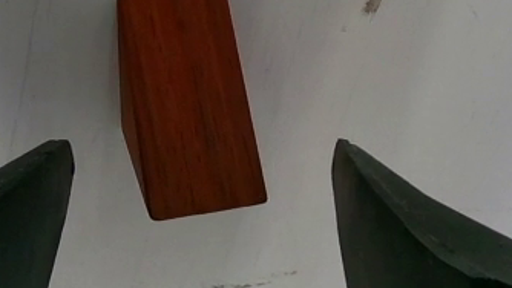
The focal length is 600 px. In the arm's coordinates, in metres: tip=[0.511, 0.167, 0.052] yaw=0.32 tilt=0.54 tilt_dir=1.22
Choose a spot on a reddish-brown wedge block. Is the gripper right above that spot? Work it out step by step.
Reddish-brown wedge block: at (189, 137)
Going straight down, the gripper lands at: (200, 152)
Gap right in the picture ≈ -0.002 m
Gap up in the picture ≈ 0.004 m
Picture right, in the arm's axes = (cos(yaw), sin(yaw)) = (cos(0.32), sin(0.32)) = (0.949, 0.315)
Picture up, in the arm's axes = (-sin(yaw), cos(yaw)) = (-0.315, 0.949)
Move = gap right × picture right + gap up × picture up = -0.002 × (0.949, 0.315) + 0.004 × (-0.315, 0.949) = (-0.003, 0.003) m
Goal = tip + move = (0.511, 0.167) + (-0.003, 0.003) = (0.508, 0.170) m
Distance to move = √((-0.003)² + 0.003²) = 0.004 m
Lined up (within 0.02 m)? 0.004 < 0.02, so yes
